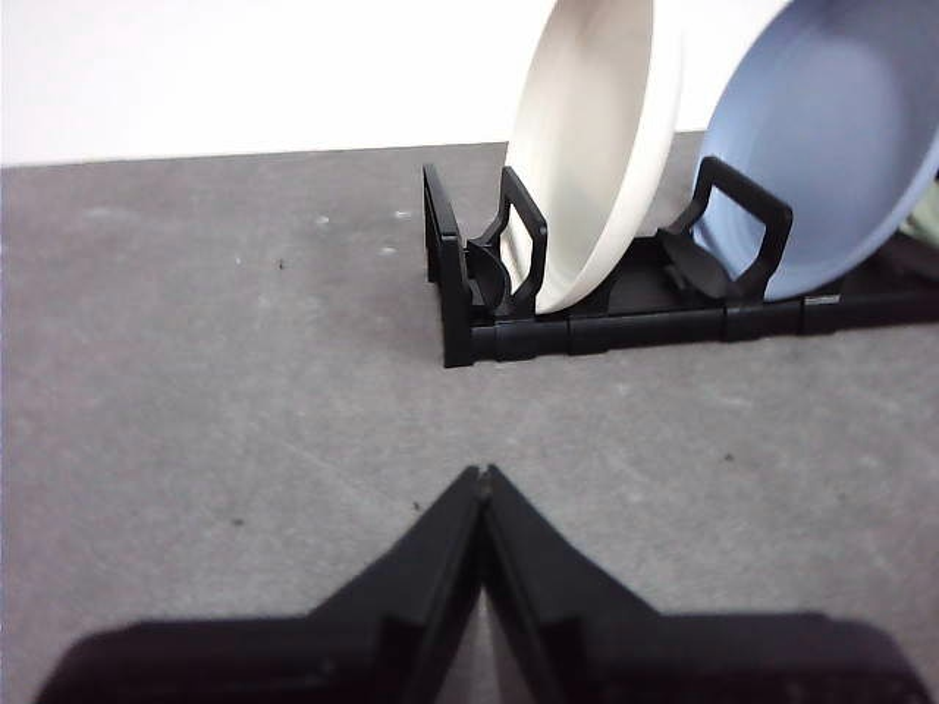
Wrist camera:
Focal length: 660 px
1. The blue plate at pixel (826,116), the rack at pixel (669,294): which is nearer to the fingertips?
the rack
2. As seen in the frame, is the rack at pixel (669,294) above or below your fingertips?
above
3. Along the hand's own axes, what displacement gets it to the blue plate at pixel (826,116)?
right: 8.1 inches, up: 2.5 inches, forward: 12.6 inches
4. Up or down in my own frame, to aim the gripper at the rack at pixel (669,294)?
down
